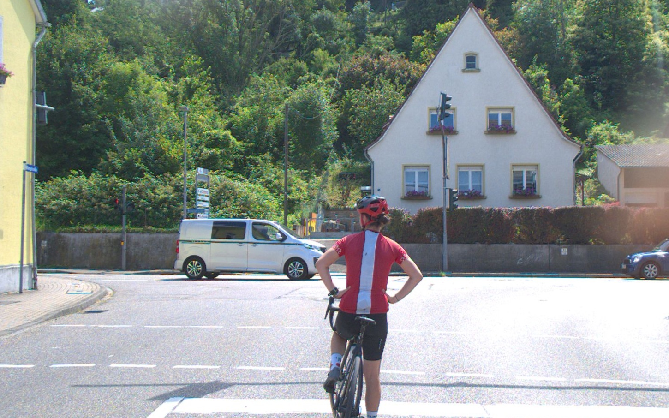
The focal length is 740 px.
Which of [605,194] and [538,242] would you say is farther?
[605,194]

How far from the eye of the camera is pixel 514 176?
117 feet

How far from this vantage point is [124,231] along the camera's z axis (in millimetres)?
31816

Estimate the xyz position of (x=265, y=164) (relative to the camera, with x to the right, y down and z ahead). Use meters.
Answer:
(-4.67, -2.82, 50.47)

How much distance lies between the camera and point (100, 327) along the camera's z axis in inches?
459

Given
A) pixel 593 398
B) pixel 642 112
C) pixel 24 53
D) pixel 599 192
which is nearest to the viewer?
pixel 593 398

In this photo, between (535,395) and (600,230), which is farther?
(600,230)

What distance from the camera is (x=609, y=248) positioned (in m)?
29.4

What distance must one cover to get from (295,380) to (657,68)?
259ft

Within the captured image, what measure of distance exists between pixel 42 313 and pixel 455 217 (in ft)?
64.3

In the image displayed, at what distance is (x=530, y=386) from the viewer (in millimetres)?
7167

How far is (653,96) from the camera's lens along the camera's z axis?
67.3 m

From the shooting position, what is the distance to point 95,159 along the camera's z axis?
42.3 meters

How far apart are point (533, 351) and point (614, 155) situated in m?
46.2

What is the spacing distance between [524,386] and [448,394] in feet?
2.98

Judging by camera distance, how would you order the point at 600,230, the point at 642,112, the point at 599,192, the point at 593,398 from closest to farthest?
the point at 593,398 < the point at 600,230 < the point at 599,192 < the point at 642,112

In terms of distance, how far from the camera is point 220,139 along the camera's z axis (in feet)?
151

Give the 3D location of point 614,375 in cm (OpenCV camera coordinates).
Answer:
(296, 168, 776)

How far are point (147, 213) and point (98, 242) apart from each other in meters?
2.54

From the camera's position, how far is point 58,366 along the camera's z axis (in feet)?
27.9

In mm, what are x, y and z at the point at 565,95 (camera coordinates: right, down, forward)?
(20441, -9556, 65354)

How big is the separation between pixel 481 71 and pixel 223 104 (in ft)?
104

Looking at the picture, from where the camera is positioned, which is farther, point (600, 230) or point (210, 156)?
point (210, 156)
